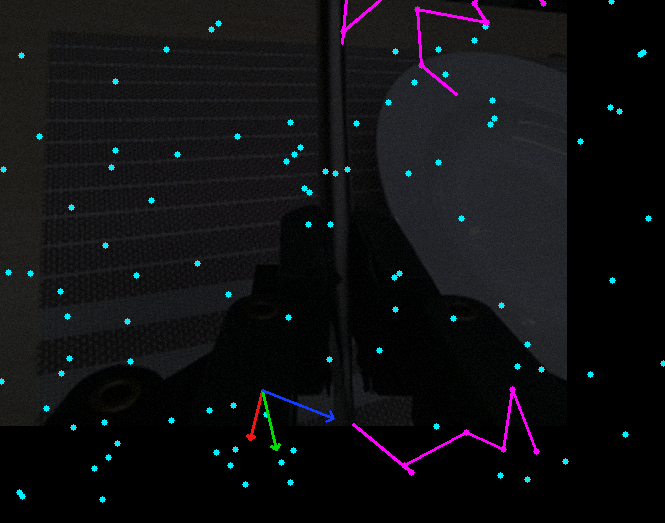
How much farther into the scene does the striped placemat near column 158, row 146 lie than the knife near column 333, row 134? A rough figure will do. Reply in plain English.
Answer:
From the camera, the striped placemat near column 158, row 146 is more distant than the knife near column 333, row 134 by 10 cm.
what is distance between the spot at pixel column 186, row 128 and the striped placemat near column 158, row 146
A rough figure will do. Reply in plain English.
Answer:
The distance separating the spot at pixel column 186, row 128 and the striped placemat near column 158, row 146 is roughly 2 cm.
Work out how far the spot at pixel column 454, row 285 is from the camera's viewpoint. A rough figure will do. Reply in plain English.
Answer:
The range from the camera to the spot at pixel column 454, row 285 is 16 cm.
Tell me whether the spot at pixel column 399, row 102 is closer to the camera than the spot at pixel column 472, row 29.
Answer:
Yes
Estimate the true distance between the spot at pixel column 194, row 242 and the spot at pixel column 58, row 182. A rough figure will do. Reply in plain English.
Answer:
The estimated distance from the spot at pixel column 58, row 182 to the spot at pixel column 194, row 242 is 6 cm.
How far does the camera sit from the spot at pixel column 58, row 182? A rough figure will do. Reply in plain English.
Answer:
From the lens, the spot at pixel column 58, row 182 is about 18 cm away.
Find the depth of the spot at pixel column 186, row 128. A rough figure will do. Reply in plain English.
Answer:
Looking through the camera, the spot at pixel column 186, row 128 is about 21 cm away.
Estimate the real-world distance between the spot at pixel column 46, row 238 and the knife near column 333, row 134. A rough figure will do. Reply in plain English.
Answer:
distance from the spot at pixel column 46, row 238 to the knife near column 333, row 134 is roughly 12 cm
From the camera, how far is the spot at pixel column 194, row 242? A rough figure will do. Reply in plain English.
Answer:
In camera coordinates, the spot at pixel column 194, row 242 has a depth of 18 cm.
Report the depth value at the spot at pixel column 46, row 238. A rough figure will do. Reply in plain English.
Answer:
The estimated depth of the spot at pixel column 46, row 238 from the camera is 17 cm.
